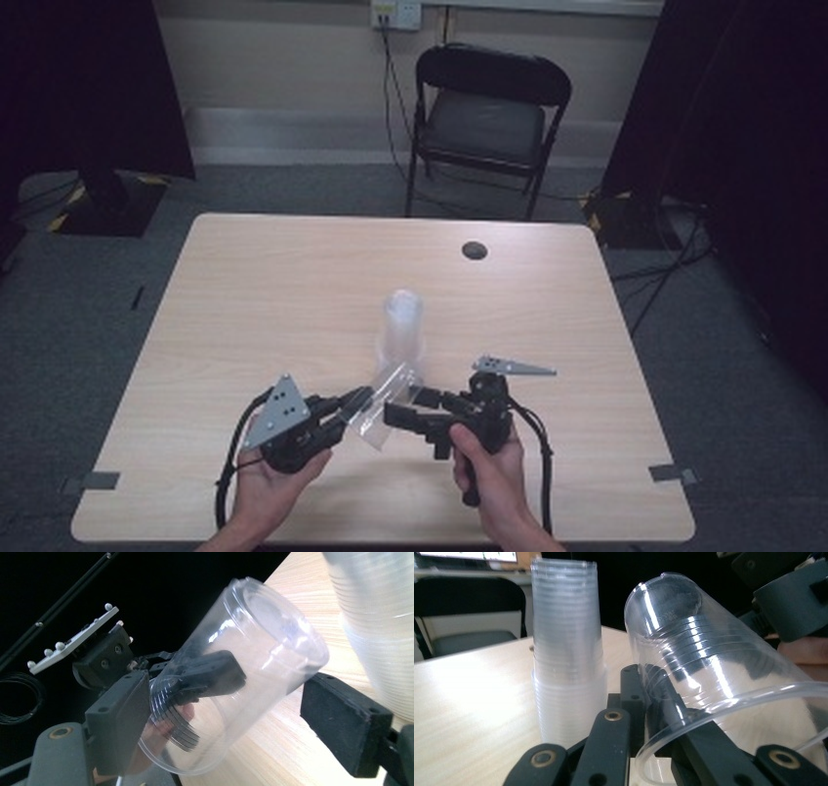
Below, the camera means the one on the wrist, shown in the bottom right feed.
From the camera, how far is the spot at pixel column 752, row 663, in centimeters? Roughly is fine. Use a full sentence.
Measured from the camera, the spot at pixel column 752, row 663 is 8 cm away.

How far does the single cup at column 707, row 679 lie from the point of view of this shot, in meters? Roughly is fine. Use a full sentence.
The distance from the camera to the single cup at column 707, row 679 is 0.08 m.

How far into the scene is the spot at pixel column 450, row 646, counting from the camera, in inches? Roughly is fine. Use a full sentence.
The spot at pixel column 450, row 646 sits 41 in from the camera.

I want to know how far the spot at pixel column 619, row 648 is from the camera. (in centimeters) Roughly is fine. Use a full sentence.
The spot at pixel column 619, row 648 appears at a camera distance of 52 cm.

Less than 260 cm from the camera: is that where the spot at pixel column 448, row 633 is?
yes

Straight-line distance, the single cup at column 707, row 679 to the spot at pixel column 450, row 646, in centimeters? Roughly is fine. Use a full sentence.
The actual distance between the single cup at column 707, row 679 and the spot at pixel column 450, row 646 is close to 130 cm.

